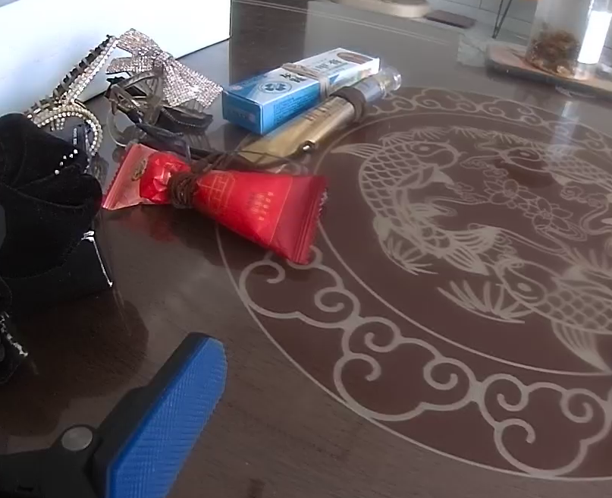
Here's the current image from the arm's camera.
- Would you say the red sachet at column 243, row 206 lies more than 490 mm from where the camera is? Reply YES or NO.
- NO
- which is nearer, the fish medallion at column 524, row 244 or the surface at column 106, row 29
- The fish medallion at column 524, row 244
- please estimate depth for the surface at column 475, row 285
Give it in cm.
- 21.0 cm
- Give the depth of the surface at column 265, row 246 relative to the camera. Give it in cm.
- 21.6 cm
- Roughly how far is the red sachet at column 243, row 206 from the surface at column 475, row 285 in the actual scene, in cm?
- 11.5 cm
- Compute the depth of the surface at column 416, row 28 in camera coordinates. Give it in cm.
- 52.5 cm
